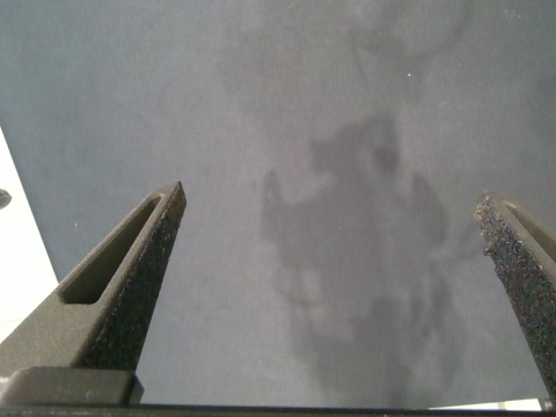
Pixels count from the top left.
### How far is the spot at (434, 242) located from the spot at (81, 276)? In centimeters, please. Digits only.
24.1

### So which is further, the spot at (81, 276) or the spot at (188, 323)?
spot at (188, 323)

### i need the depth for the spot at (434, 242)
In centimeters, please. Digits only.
26.7

